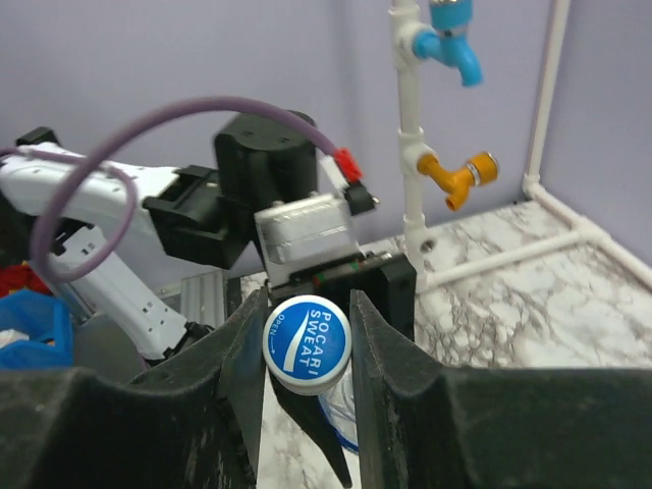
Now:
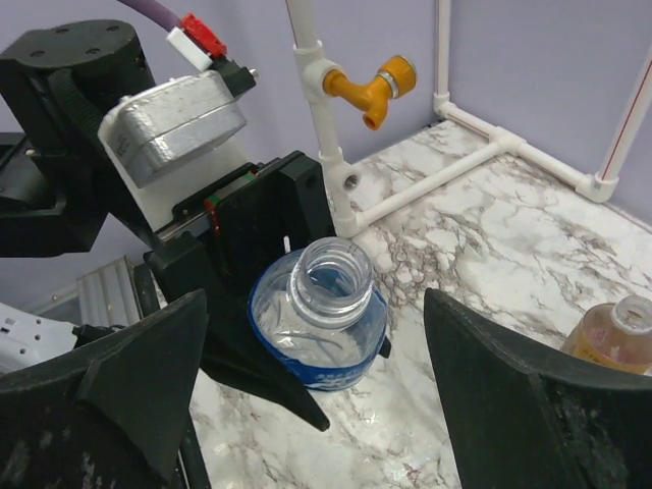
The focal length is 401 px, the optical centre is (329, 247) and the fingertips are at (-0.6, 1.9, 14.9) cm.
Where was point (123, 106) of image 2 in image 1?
[272, 214]
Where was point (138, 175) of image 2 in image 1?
[271, 255]
